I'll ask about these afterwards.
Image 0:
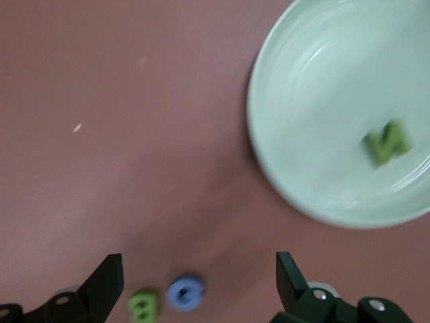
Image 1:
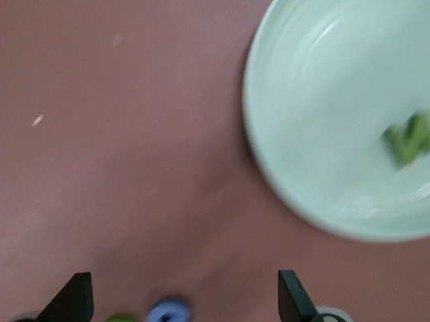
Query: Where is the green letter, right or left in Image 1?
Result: right
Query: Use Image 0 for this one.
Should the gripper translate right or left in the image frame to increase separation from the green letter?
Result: left
